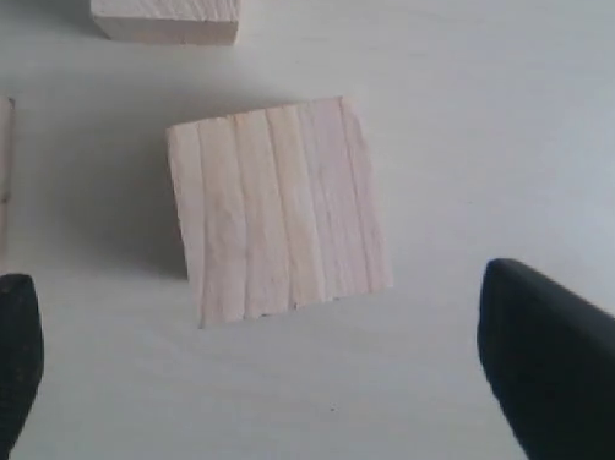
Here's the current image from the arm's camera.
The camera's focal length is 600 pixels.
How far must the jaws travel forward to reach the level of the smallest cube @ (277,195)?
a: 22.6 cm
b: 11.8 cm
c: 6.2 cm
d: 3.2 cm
c
